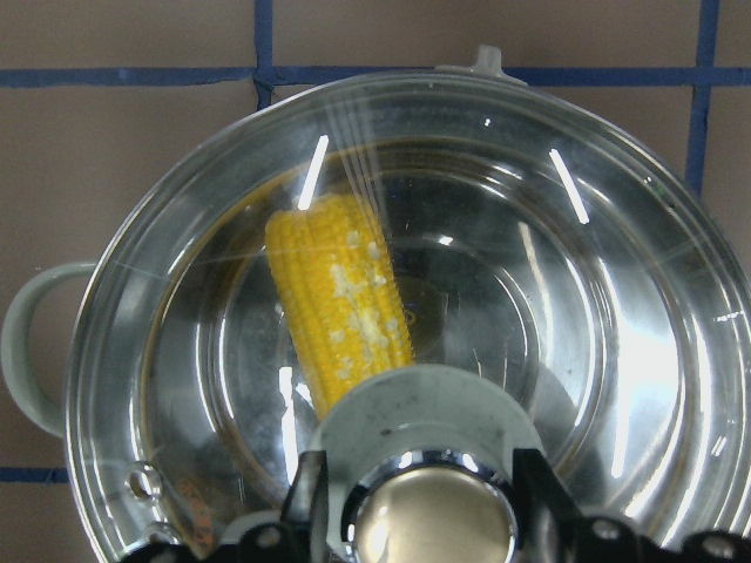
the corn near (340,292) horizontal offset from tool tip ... 2.7 cm to the left
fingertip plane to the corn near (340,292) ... 6.8 cm
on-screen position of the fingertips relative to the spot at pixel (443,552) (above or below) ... above
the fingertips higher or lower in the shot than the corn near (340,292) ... lower
